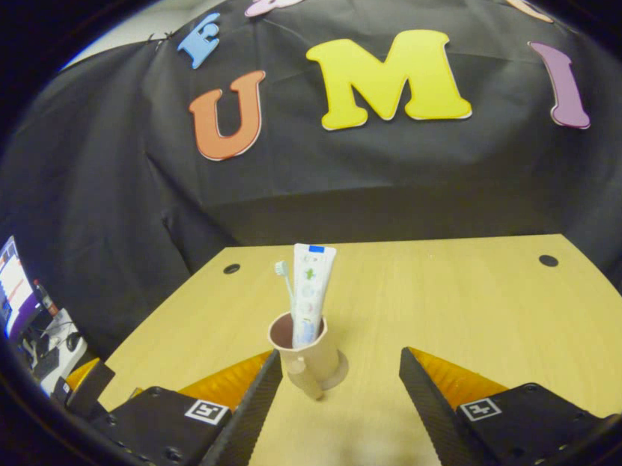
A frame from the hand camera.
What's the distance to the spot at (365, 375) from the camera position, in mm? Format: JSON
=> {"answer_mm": 280}
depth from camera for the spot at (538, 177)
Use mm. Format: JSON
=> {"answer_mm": 341}
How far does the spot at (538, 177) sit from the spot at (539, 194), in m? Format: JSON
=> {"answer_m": 0.051}
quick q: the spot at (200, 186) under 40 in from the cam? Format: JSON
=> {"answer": true}
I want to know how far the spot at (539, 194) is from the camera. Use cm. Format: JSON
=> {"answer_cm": 36.0}
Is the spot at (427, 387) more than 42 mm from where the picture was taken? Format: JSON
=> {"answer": true}
